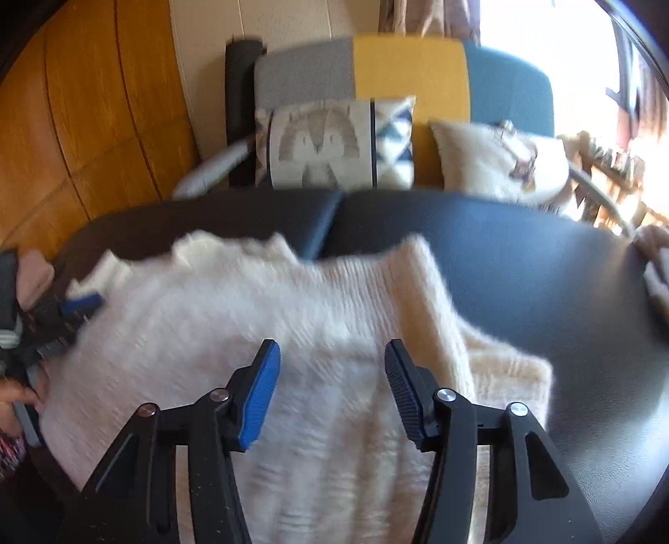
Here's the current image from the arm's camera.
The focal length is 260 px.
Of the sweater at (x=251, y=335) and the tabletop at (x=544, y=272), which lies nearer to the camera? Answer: The sweater is nearer the lens.
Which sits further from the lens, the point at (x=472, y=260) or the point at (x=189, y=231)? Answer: The more distant is the point at (x=189, y=231).
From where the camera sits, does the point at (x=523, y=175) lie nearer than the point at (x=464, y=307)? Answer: no
